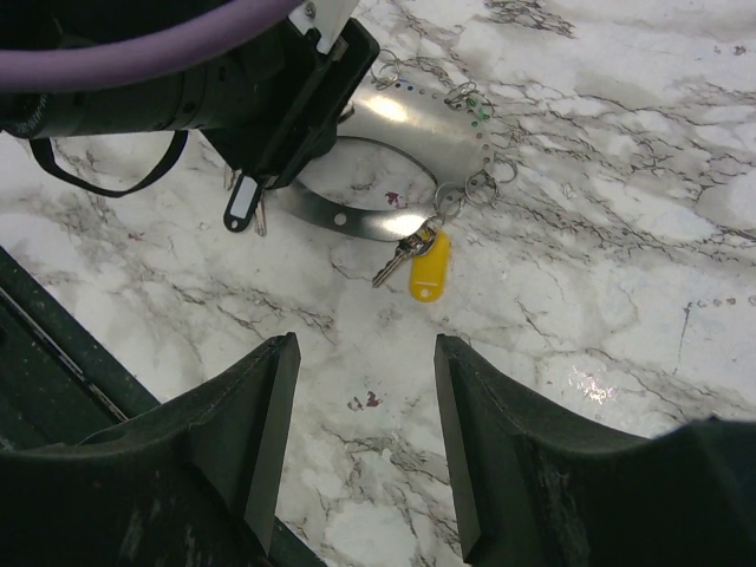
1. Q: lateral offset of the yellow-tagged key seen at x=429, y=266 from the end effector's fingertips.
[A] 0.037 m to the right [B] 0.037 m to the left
A
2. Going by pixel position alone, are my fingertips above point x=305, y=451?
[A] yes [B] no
A
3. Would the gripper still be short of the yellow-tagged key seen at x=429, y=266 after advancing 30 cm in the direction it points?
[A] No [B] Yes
A
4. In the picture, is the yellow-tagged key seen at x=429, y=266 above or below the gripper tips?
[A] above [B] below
A
